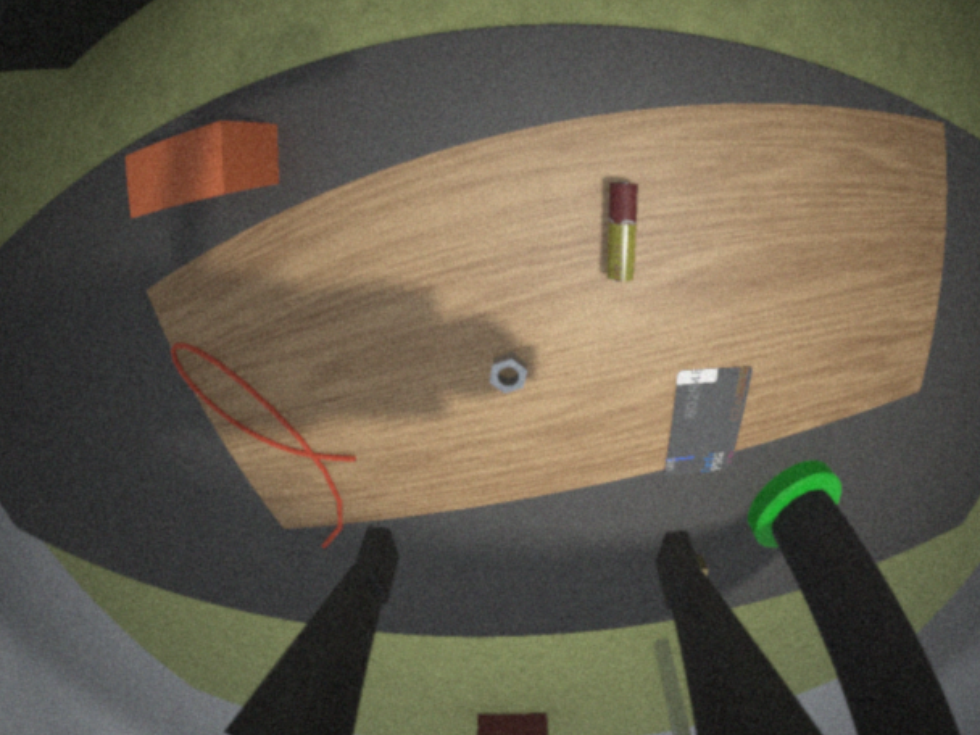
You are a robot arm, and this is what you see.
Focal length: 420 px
Query: Say whether the card is left of the gripper.
Result: no
Query: hmm, the battery... left of my hand or right? Tell me briefly.
Result: Right for the battery.
Query: How far left or right should I steer the arm to line up with the nut near [508, 381]? Tell me briefly.
Result: About 1.2 cm to the left.
Query: Specify the displacement of the fingertips to the block, resolved along the gripper's left-right, up-down and forward-back axes. Tell me briefly.
Result: Move the gripper 14.7 cm to the left, 13.5 cm up and 7.5 cm forward.
Query: How far laterally do the gripper fingers have to travel to be aligned with the spot at [748, 455]? Tell me briefly.
Result: Maybe 16.4 cm to the right.
Query: For alignment with the spot at [416, 603], what lateral step should the arm take? Tell me briefly.
Result: Maybe 11.3 cm to the left.
Query: Give the along-axis distance from the fingertip plane to the nut near [508, 381]. Tell me briefly.
Result: Around 12.3 cm forward.
Query: In this wrist-cam shot, is the spot at [668, 342] right of the fingers?
Result: yes
